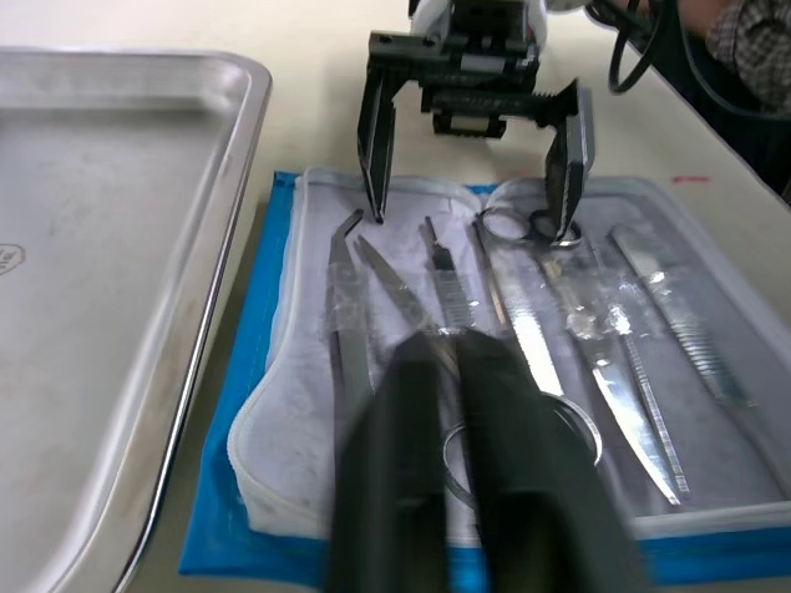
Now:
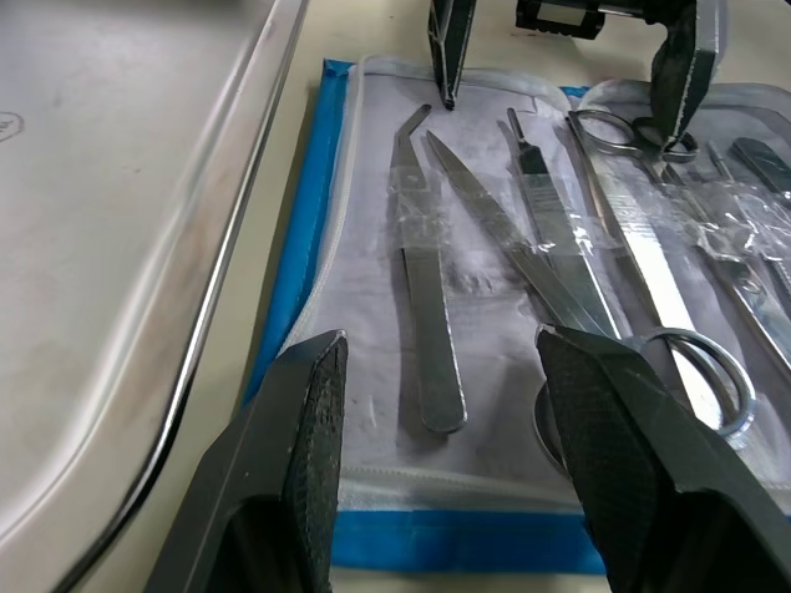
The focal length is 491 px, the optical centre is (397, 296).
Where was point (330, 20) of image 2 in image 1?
[283, 128]
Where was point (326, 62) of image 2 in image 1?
[277, 174]
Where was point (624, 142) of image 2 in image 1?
[522, 235]
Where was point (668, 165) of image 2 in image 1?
[555, 254]
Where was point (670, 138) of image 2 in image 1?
[559, 232]
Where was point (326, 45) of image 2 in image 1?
[278, 155]
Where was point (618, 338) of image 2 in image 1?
hidden
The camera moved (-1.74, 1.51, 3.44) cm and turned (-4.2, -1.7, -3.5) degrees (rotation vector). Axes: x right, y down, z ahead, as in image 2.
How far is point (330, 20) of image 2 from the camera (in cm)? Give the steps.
In image 1: (283, 128)
Lens distortion: small
Without the rotation = (283, 128) rotated by (4.2, 1.7, 3.5) degrees = (307, 81)
Parallax in y = 81 - 20 = 61 px
Pixels from centre = 81 - 296 = -215 px
Depth = (focal length * move down - pixels from centre * move ahead) / parallax = (491 * 1.51 - (-215) * 3.44) / 61 = (741.41 - (-739.6)) / 61 = 1481.01 / 61 = 24.3 cm
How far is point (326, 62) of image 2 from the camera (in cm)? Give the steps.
In image 1: (277, 174)
Lens distortion: small
Without the rotation = (277, 174) rotated by (4.2, 1.7, 3.5) degrees = (299, 129)
Parallax in y = 129 - 62 = 67 px
Pixels from centre = 129 - 296 = -167 px
Depth = (focal length * move down - pixels from centre * move ahead) / parallax = (491 * 1.51 - (-167) * 3.44) / 67 = (741.41 - (-574.48)) / 67 = 1315.89 / 67 = 19.6 cm
